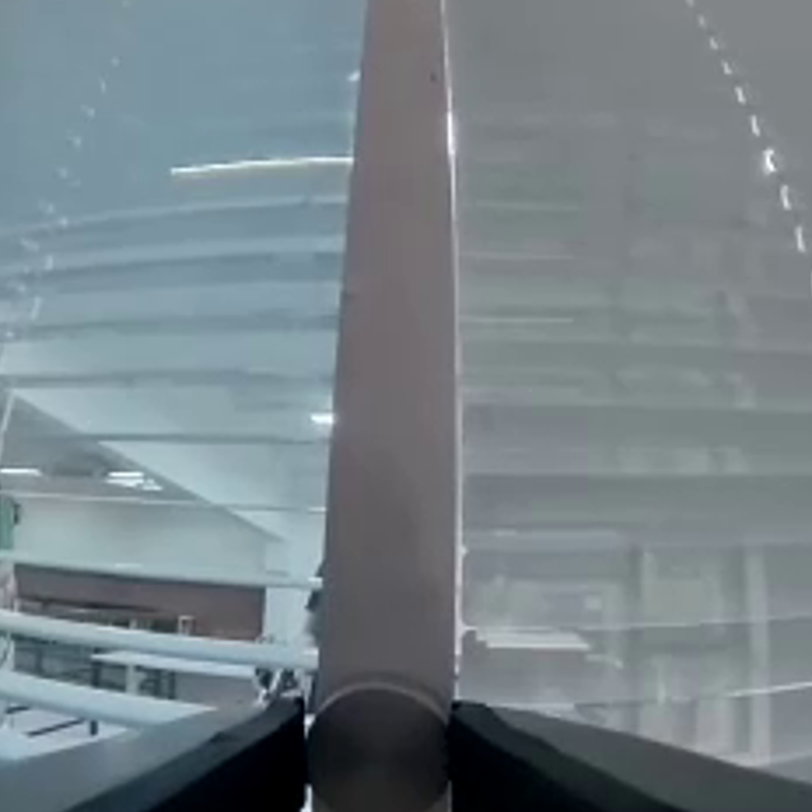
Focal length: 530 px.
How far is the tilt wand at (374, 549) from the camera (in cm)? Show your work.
Actual span ≈ 2.9 cm
Opposite edges: (325, 547), (455, 553)
Apparent span = √((455 − 325)² + (553 − 547)²) = 130 px
Distance = focal length × actual span ÷ apparent span = 530 × 2.9 ÷ 130 = 11.8 cm
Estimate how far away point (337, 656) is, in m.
0.110
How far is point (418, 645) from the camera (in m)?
0.110
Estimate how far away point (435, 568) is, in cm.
11.4
